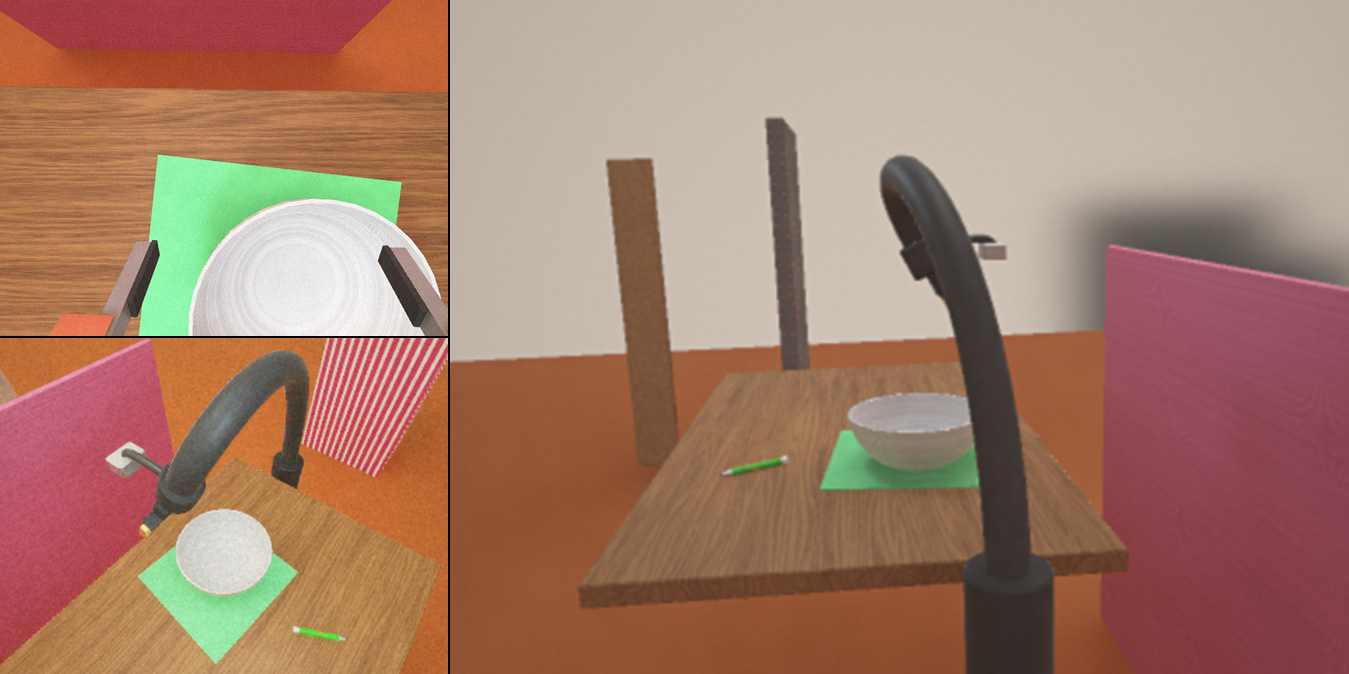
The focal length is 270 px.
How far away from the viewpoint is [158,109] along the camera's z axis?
0.287 m

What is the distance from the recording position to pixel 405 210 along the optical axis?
286 mm

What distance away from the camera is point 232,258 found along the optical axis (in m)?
0.265

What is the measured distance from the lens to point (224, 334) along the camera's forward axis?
25.9 cm

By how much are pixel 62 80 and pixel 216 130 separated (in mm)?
921

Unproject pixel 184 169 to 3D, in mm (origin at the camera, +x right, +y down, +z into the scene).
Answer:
(-40, 2, 286)

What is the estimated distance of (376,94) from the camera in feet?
0.929

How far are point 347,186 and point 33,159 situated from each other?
32.7 centimetres

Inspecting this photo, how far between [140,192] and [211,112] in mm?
112

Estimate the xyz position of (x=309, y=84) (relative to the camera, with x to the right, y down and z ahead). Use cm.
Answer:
(30.2, -29.7, 96.3)

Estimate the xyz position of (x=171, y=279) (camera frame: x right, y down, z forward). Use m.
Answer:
(-0.054, 0.116, 0.289)

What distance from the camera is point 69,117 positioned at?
288 mm

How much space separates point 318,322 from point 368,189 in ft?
0.485

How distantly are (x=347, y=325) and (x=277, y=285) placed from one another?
80mm

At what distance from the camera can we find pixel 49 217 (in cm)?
29.2

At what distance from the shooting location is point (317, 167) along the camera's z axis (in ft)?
0.939

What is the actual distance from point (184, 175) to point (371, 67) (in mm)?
951

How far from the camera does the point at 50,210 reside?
29.1 cm
